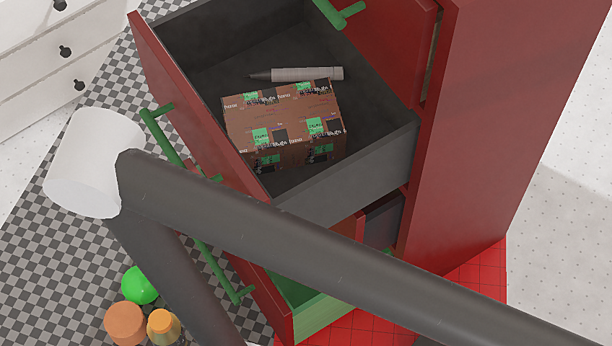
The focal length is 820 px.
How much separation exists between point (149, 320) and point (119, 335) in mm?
77

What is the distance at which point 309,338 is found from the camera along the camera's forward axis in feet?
3.795

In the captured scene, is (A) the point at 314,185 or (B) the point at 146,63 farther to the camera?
(B) the point at 146,63

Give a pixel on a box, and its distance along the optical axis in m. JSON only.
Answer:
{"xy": [286, 125], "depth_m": 0.880}

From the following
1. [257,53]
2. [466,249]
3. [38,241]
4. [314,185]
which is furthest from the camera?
[38,241]

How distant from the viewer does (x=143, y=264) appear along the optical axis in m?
0.698

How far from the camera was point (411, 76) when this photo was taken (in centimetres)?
72.6

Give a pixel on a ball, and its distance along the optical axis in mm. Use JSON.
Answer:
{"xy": [137, 287], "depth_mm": 1142}

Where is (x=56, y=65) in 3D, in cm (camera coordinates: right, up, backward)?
(-60.9, 26.3, -200.8)

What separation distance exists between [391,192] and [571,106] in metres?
1.214

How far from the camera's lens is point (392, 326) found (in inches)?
45.83

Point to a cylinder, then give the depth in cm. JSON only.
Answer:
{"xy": [125, 324], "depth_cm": 112.8}

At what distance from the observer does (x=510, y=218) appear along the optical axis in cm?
116.8

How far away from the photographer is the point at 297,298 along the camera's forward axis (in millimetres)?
1167

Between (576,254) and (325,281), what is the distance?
1480 mm

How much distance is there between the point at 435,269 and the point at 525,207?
90.2 centimetres

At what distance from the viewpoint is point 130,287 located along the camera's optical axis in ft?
3.755

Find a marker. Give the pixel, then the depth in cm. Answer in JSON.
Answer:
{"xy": [299, 74], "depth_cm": 95.9}

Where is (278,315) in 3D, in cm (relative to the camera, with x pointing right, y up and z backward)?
(-3.4, -18.0, -104.1)

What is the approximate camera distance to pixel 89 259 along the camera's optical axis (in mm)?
1222
